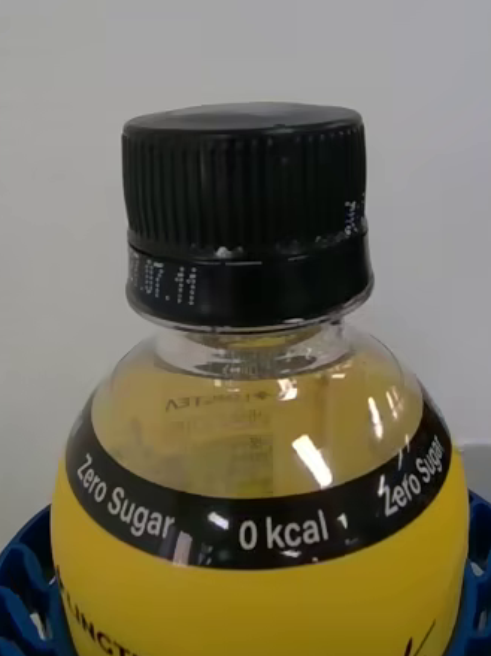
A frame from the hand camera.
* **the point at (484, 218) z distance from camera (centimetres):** 35.4
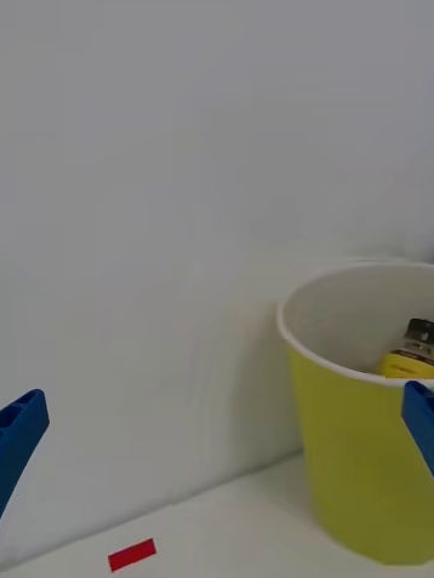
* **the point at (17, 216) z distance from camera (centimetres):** 36.6
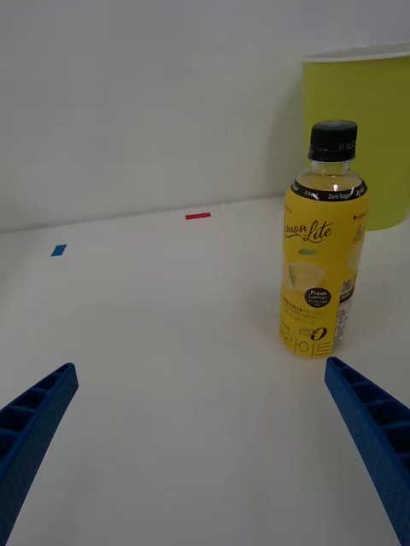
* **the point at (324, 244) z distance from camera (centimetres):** 24.9
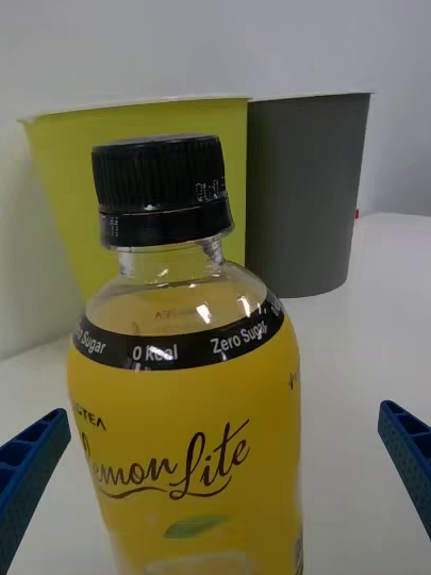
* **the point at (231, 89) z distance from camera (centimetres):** 57.1
